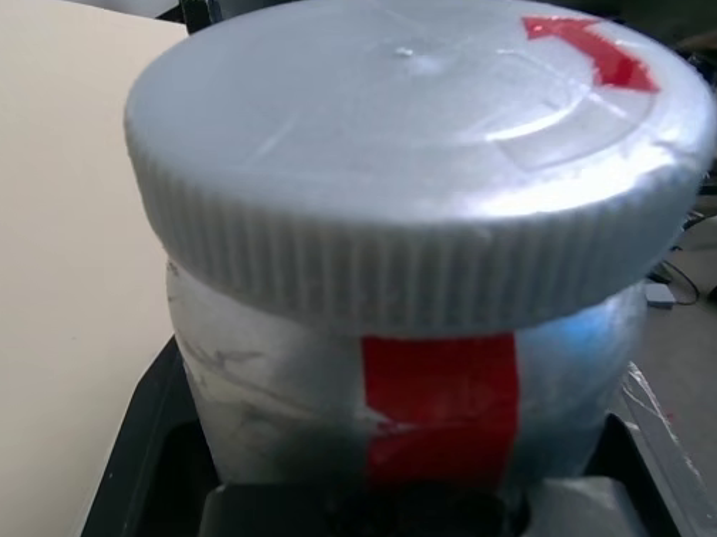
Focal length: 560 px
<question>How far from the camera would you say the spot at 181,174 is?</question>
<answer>5.5 cm.</answer>
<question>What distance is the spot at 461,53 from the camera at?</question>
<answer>7.1 cm.</answer>
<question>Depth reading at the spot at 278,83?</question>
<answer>6.6 cm.</answer>
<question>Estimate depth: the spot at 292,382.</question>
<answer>6.1 cm.</answer>
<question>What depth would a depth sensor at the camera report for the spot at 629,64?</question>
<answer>6.8 cm.</answer>
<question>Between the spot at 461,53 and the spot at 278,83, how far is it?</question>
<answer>2.4 cm.</answer>
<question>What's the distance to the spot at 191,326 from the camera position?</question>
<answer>6.8 cm.</answer>
